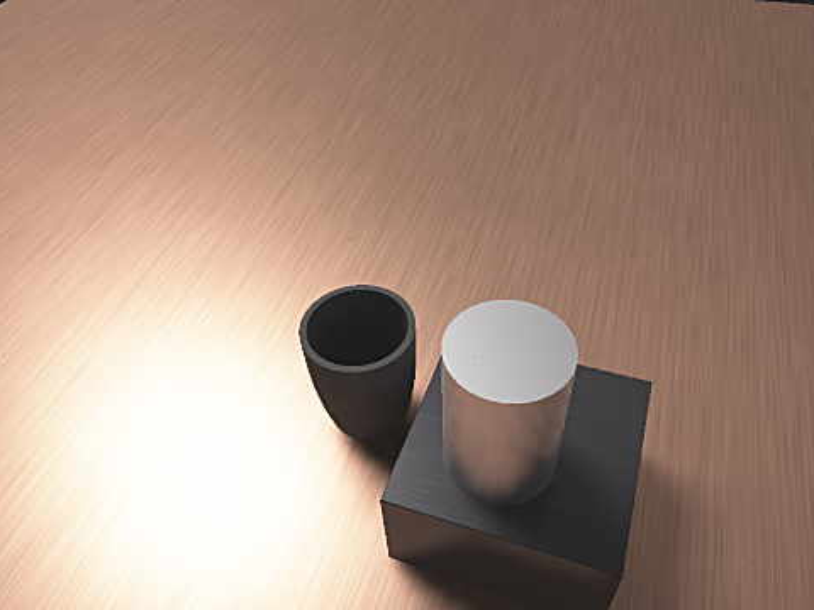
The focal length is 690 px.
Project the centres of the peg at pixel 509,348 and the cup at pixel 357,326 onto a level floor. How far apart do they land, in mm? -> 89
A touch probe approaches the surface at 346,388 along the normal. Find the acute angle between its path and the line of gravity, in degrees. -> 89
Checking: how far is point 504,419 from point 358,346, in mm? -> 155
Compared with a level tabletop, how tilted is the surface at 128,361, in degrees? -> 0
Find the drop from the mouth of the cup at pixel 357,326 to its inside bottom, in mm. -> 62
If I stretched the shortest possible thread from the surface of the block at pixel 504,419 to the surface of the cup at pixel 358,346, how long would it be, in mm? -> 12
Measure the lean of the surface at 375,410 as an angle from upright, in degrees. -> 6
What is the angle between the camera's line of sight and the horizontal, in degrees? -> 46
